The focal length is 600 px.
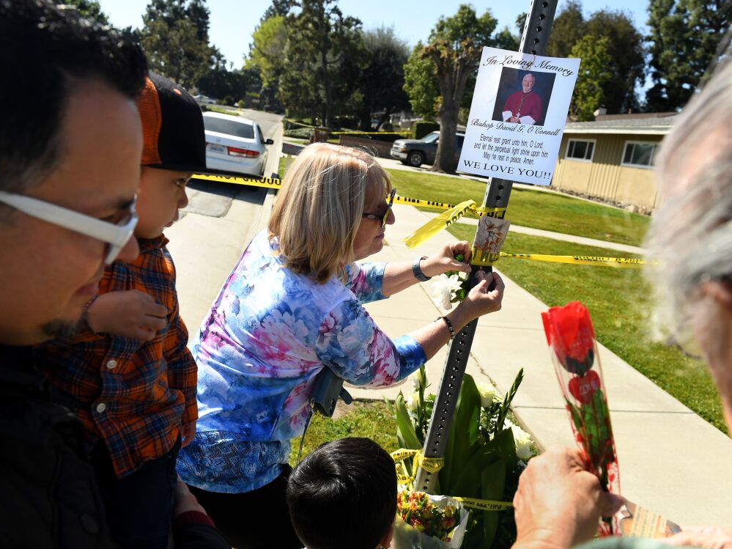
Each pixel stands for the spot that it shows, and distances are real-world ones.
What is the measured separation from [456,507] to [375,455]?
0.55 metres

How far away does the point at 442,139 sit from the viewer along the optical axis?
26.3m

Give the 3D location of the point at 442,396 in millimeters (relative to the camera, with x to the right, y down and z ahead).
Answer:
(338, 532, 2626)

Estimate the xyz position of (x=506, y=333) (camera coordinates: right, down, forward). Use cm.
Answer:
(139, 58, 592)

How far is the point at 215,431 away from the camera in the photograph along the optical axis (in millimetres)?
2092

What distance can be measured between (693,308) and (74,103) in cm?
95

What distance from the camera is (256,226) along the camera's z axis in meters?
9.62

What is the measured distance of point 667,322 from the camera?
2.85 ft

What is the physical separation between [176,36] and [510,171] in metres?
66.5

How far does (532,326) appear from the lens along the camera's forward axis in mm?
6203

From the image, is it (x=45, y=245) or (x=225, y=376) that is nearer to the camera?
(x=45, y=245)

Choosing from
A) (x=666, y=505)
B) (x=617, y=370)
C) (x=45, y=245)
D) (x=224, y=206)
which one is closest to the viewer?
(x=45, y=245)

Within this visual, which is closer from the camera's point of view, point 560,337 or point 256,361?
point 560,337

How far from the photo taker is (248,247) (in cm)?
244

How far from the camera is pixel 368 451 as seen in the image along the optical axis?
214 cm

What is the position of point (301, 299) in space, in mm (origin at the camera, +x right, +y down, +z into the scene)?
(-218, 85, 2056)

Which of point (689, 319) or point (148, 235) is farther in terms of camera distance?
point (148, 235)

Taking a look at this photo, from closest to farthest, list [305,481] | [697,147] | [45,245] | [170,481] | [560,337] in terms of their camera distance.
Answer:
[697,147] → [45,245] → [560,337] → [170,481] → [305,481]

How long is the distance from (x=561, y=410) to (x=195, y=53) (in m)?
65.6

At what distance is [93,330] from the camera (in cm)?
147

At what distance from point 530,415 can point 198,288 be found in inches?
142

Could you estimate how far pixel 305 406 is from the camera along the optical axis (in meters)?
2.24

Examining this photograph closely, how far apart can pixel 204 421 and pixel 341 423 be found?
76.1 inches
